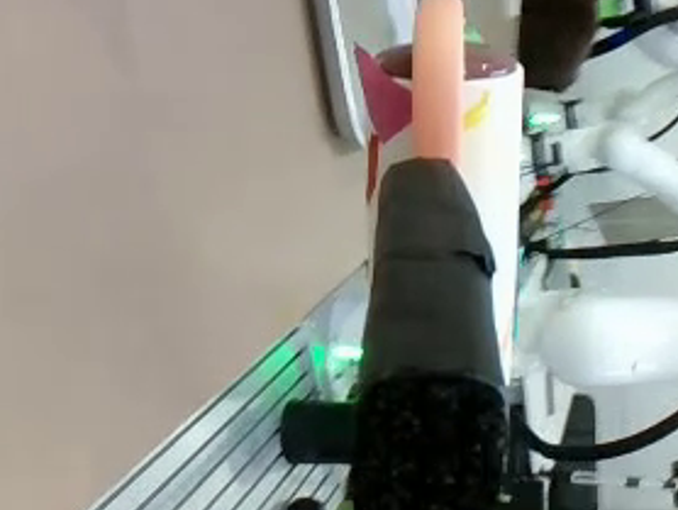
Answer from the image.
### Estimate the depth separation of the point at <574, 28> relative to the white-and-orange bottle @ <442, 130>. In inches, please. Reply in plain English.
My estimate is 27.7in.

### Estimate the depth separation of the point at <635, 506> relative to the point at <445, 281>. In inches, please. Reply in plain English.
My estimate is 167.4in.

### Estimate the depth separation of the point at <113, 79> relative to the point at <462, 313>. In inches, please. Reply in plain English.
My estimate is 16.5in.

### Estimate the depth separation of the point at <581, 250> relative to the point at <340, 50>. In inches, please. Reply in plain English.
My estimate is 84.0in.

